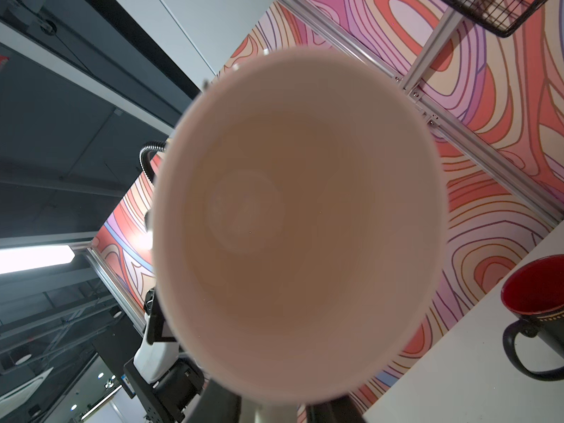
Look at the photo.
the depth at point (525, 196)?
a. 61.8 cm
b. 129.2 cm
a
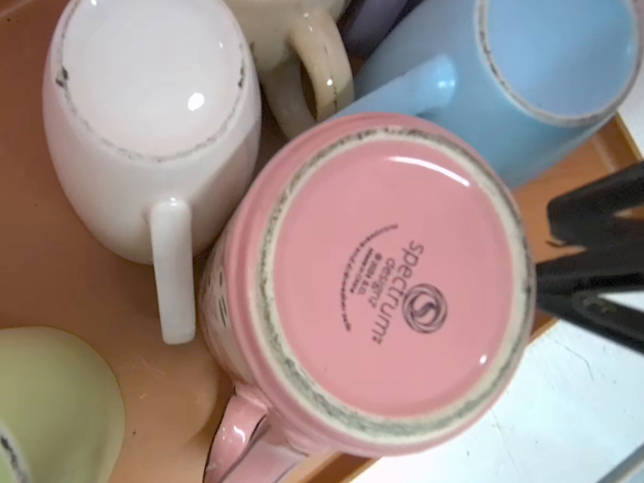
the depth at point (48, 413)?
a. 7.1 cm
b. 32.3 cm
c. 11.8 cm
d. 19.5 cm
c
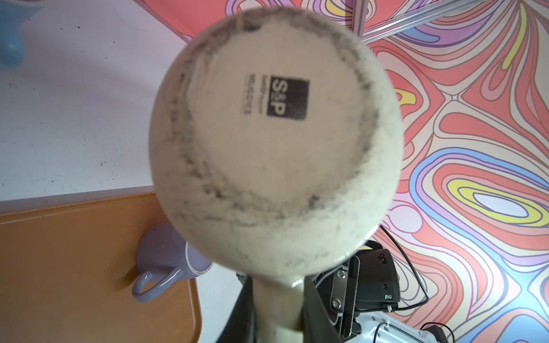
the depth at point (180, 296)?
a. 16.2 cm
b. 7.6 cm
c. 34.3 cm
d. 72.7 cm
c
